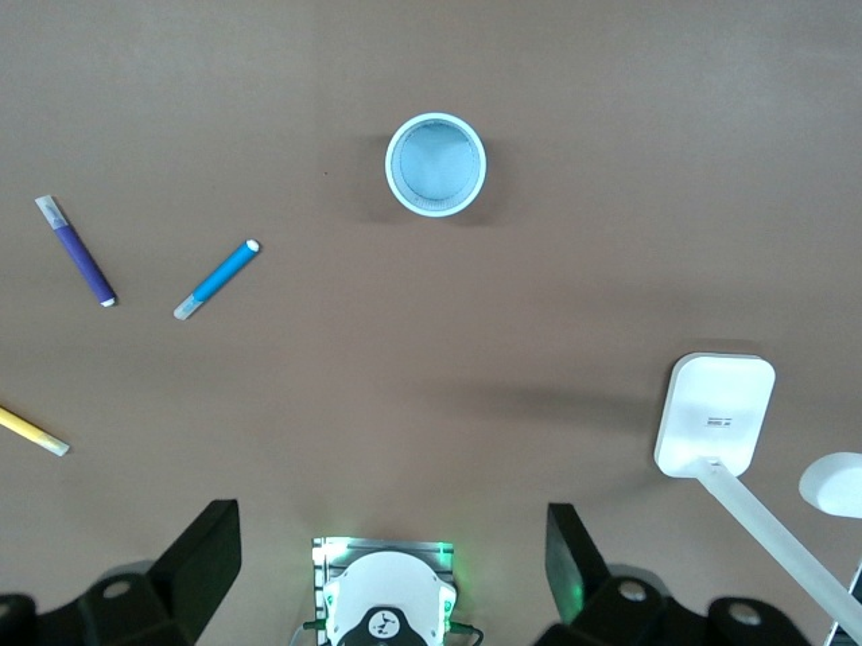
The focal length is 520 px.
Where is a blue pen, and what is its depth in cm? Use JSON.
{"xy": [88, 268], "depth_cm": 58.6}
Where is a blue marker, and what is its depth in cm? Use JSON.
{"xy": [249, 248], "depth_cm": 58.0}
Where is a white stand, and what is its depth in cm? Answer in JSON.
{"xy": [810, 572], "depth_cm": 46.9}
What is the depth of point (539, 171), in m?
0.558
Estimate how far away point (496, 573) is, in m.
0.738
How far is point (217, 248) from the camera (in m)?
0.588
